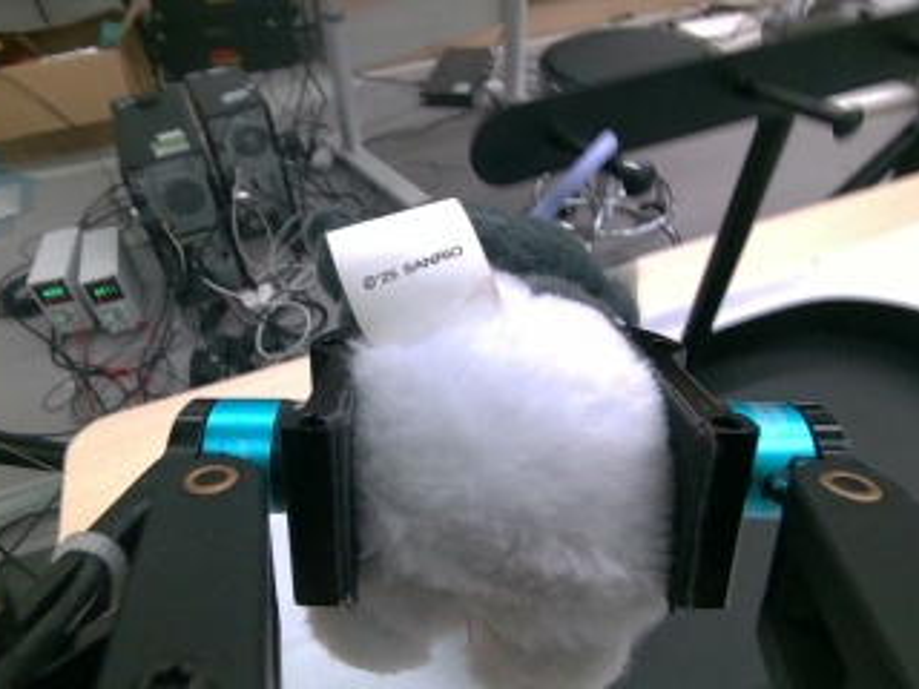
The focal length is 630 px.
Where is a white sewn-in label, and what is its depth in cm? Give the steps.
Pixel: (412, 265)
Edge pixels: (345, 295), (481, 250)
Size in the image = sqrt((481 - 345)^2 + (295 - 250)^2) = 143 px
Physical size ≈ 2.1 cm
Distance = focal length * physical size / size in the image = 630 * 2.1 / 143 = 9.3 cm
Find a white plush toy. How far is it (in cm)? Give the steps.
Pixel: (512, 463)
Edge pixels: (356, 459), (669, 505)
Size in the image = sqrt((669 - 356)^2 + (505 - 459)^2) = 316 px
Physical size ≈ 4.1 cm
Distance = focal length * physical size / size in the image = 630 * 4.1 / 316 = 8.2 cm
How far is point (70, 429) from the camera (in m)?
1.244
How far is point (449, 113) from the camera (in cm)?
207.1
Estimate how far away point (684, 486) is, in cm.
7.9
